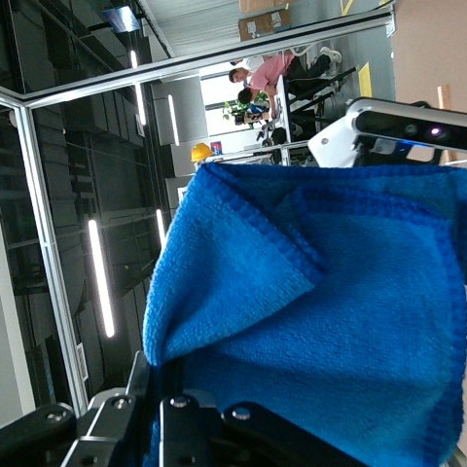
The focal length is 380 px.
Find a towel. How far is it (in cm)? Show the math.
Pixel: (305, 297)
Opposite edges: (155, 269), (466, 304)
Size in the image = sqrt((466 - 155)^2 + (304 - 269)^2) = 313 px
Physical size ≈ 11.7 cm
Depth = focal length * physical size / size in the image = 380 * 11.7 / 313 = 14.2 cm
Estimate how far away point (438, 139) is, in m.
0.230
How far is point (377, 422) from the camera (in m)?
0.139
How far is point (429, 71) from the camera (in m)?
0.818
